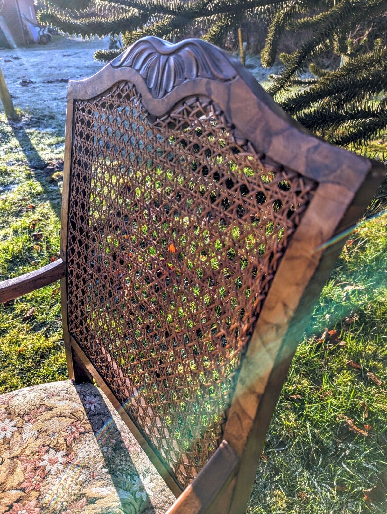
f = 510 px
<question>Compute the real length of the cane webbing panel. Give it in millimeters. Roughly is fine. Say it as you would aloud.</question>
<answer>Four hundred forty-eight millimetres.</answer>
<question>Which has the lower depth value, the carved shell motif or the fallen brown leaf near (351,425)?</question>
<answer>The carved shell motif.</answer>
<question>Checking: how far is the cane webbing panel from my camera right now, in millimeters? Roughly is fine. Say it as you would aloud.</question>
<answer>Six hundred two millimetres.</answer>
